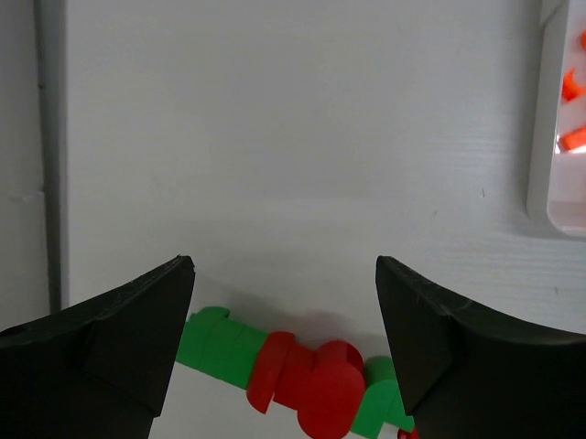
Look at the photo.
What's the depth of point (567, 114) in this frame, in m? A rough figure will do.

About 0.23 meters from the camera.

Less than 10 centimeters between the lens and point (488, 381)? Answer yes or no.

yes

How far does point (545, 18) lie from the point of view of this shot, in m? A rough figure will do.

0.22 meters.

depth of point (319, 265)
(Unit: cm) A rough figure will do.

28 centimeters from the camera.

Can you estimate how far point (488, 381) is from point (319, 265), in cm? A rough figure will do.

22 centimeters or so.

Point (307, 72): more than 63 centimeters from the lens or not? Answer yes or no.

no

